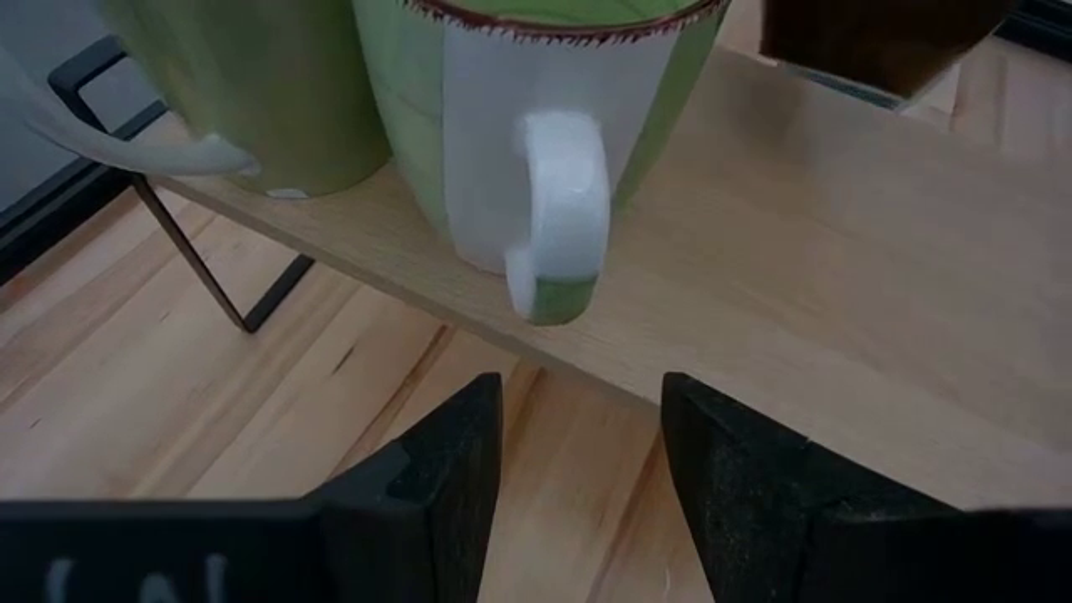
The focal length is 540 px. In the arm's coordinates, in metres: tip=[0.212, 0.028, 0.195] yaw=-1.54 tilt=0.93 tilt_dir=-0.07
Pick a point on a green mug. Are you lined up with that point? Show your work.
Green mug: at (561, 151)
Going straight down, the gripper lands at: (507, 562)
Offset right in the image ~ -0.010 m (measured in the arm's xy plane; from this camera angle, the point appears right of the landing spot)
Offset up in the image ~ 0.041 m
Image right, in the arm's axes = (cos(yaw), sin(yaw)) = (cos(-1.54), sin(-1.54)) = (0.031, -1.000)
Image up, in the arm's axes = (-sin(yaw), cos(yaw)) = (1.000, 0.031)
Move = offset right * image right + offset up * image up = -0.010 * (0.031, -1.000) + 0.041 * (1.000, 0.031) = (0.041, 0.011) m
Target = tip + move = (0.212, 0.028) + (0.041, 0.011) = (0.253, 0.039) m
Distance to move = sqrt(0.041**2 + 0.011**2) = 0.042 m
Lined up (within 0.02 m)? 0.042 >= 0.02, so no
